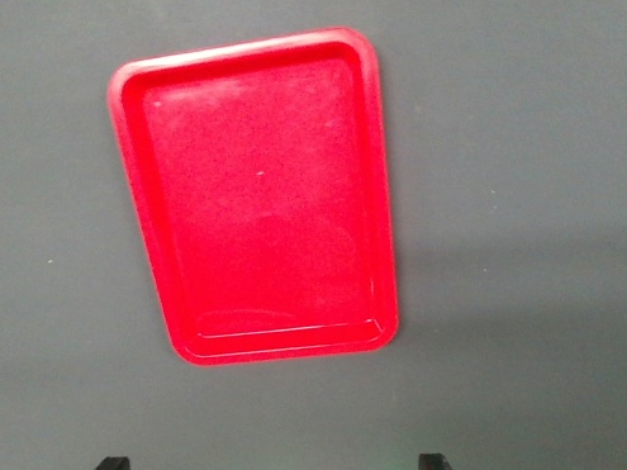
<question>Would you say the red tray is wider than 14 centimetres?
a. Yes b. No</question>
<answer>a</answer>
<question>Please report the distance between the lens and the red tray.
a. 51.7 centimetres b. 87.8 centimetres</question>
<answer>a</answer>
